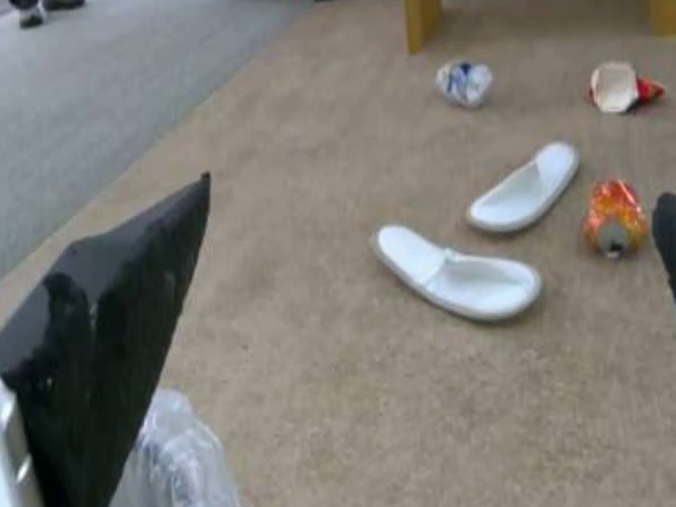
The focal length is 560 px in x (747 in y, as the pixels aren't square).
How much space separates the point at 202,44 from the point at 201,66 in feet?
0.792

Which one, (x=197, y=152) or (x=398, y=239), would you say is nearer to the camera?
(x=398, y=239)

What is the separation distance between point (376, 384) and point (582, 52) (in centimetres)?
100.7

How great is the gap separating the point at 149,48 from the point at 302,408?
183.2 centimetres

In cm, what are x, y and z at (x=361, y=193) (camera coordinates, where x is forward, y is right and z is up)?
(105.1, 4.9, 8.4)

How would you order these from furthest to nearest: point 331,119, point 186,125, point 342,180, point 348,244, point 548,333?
point 186,125 > point 331,119 > point 342,180 > point 348,244 > point 548,333

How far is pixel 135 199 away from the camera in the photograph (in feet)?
4.038

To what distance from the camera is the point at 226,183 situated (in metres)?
1.200

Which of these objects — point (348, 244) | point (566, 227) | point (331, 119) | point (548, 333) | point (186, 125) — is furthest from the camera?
point (186, 125)

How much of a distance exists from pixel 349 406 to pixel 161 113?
116.4 cm

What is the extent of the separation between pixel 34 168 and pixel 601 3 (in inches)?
64.43

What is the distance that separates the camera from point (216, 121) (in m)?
1.496

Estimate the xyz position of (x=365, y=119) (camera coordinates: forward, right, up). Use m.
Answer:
(1.307, 0.069, 0.234)

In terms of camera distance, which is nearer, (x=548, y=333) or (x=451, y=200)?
(x=548, y=333)

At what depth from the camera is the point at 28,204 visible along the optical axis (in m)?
1.340

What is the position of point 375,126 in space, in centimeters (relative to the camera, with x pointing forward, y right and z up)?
(126.2, 9.0, 21.5)

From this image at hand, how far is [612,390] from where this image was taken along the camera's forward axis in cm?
61.4

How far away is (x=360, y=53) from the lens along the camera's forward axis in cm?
168.9

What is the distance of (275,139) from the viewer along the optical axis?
1.328m

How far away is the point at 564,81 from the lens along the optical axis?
1.258 meters

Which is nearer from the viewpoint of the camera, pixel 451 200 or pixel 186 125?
pixel 451 200

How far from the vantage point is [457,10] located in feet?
6.057

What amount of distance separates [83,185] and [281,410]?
2.870ft
